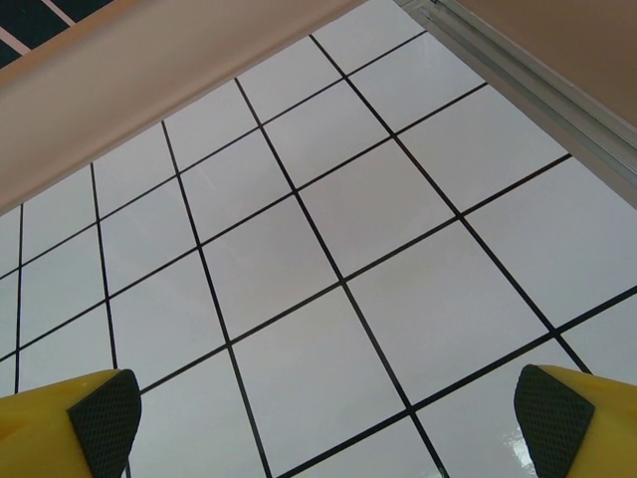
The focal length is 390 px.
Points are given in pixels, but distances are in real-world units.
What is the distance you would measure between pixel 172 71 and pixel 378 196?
0.309 meters

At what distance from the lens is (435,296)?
10.67 inches

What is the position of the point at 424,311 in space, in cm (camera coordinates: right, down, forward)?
(7.3, 4.6, 26.9)

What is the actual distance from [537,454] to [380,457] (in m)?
0.173

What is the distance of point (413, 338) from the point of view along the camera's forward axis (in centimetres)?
26.3

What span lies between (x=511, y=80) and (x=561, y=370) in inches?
12.87

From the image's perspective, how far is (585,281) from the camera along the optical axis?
246mm

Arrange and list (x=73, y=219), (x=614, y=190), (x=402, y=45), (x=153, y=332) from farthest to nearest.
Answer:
(x=73, y=219) > (x=402, y=45) > (x=153, y=332) > (x=614, y=190)

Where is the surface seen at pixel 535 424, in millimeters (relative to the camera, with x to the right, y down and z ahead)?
(48, 40, 85)

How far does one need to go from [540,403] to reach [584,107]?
1.008 feet

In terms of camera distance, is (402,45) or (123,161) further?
(123,161)

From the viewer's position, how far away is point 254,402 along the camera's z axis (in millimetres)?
275

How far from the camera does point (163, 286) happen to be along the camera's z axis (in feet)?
1.140

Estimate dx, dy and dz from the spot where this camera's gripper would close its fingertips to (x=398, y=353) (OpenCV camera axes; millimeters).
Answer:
(51, 39, 168)

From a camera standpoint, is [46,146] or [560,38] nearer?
[560,38]

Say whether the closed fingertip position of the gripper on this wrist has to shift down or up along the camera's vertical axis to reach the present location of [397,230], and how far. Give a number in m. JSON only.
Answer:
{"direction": "up", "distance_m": 0.044}

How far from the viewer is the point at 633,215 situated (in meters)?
0.256

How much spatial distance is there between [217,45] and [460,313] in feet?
1.327

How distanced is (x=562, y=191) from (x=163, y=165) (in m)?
0.374

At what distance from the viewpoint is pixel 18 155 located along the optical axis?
0.466 m

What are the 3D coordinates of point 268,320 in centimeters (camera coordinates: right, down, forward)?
(-3.8, 5.9, 30.2)

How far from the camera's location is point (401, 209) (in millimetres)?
311

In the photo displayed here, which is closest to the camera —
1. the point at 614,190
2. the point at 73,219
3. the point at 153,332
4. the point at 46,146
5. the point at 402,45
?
the point at 614,190

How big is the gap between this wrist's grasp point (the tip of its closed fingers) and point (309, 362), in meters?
0.190

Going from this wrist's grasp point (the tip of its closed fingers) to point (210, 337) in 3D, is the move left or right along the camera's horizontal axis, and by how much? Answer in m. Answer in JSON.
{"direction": "left", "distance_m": 0.087}

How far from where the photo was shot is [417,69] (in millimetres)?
377
